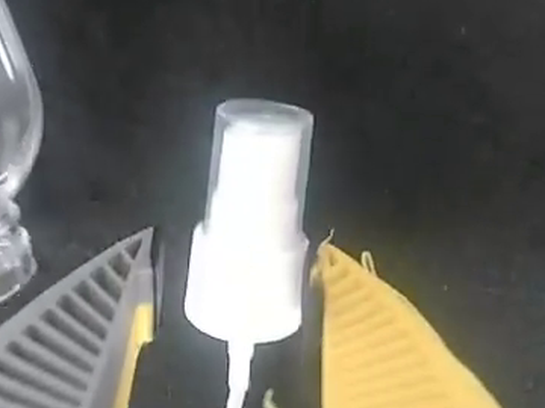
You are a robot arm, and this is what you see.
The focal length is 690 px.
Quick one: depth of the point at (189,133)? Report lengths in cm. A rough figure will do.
~14 centimeters
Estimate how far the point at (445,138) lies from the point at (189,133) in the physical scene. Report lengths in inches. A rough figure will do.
~2 inches
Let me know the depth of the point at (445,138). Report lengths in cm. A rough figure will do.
~14 centimeters
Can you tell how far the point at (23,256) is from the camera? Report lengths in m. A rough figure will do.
~0.13 meters
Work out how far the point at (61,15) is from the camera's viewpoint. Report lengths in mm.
~135 millimeters
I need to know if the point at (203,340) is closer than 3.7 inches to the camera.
no
